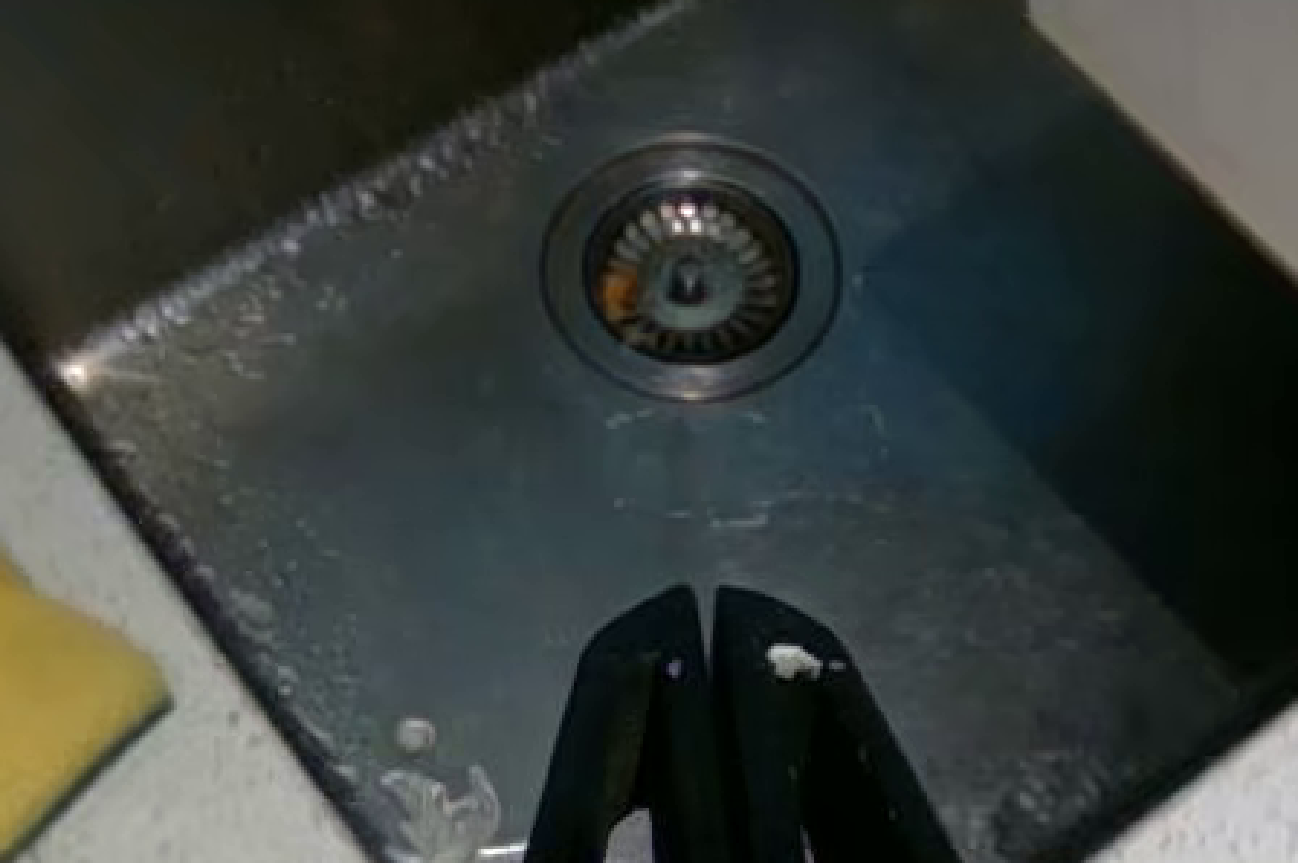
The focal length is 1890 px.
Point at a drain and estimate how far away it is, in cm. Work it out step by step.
Pixel: (691, 247)
Edges: (543, 270), (835, 270)
Span in pixels = 835 - 543 = 292 px
Real span ≈ 11.4 cm
Distance from the camera = focal length * real span / span in pixels = 1890 * 11.4 / 292 = 73.8 cm
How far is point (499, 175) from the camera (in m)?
0.755
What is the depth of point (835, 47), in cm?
76.5
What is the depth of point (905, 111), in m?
0.751
